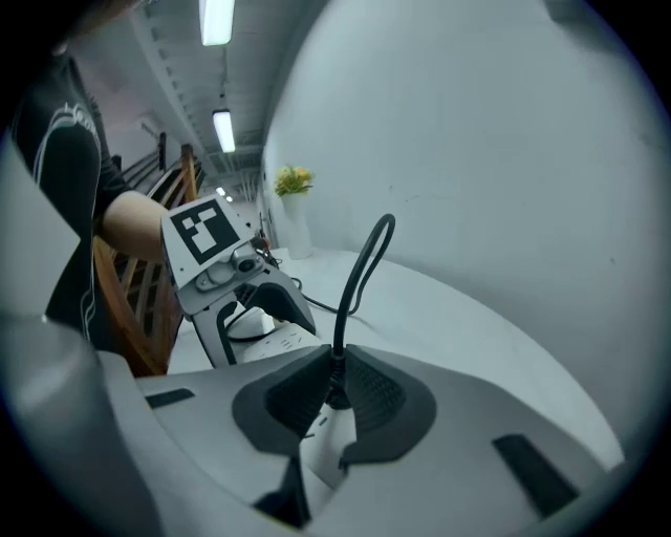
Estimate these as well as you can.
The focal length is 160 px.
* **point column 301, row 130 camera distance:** 83 centimeters.
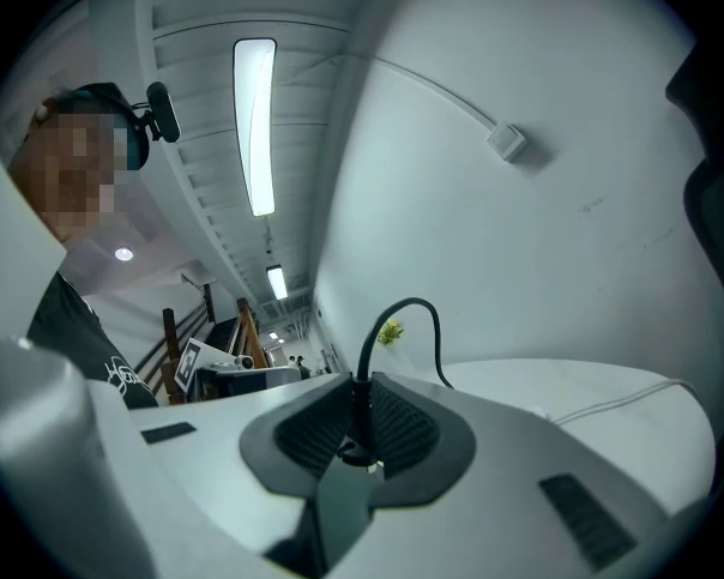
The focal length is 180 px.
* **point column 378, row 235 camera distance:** 107 centimeters.
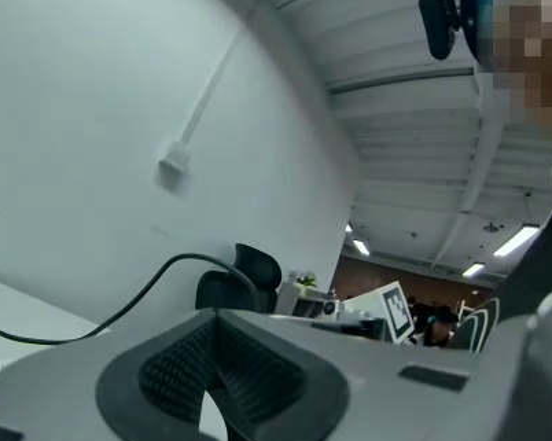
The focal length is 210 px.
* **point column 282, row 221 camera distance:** 126 centimeters.
